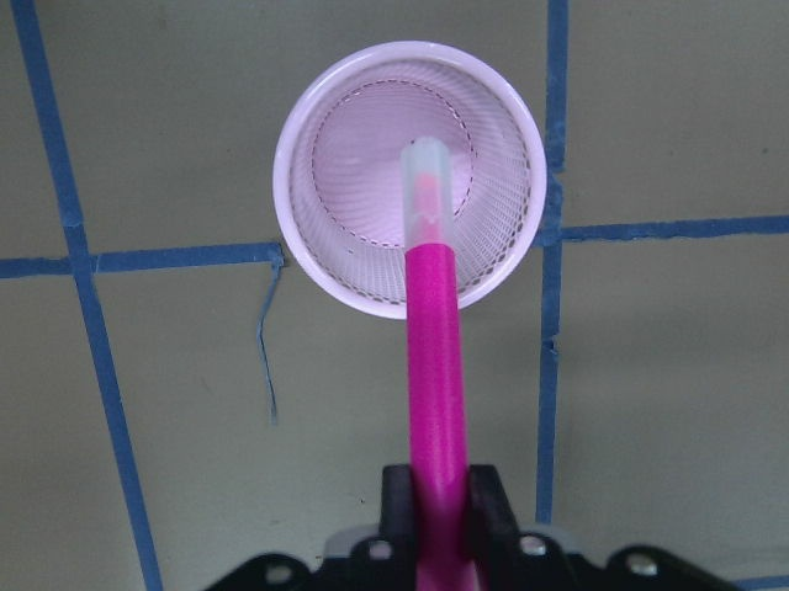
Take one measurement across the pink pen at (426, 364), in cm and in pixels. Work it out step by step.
Physical size: about 1.5 cm
Opposite edges: (408, 366), (461, 363)
Apparent size = sqrt((461 - 408)^2 + (366 - 363)^2) = 53 px
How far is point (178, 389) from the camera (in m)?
0.31
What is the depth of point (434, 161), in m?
0.18
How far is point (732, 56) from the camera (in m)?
0.28
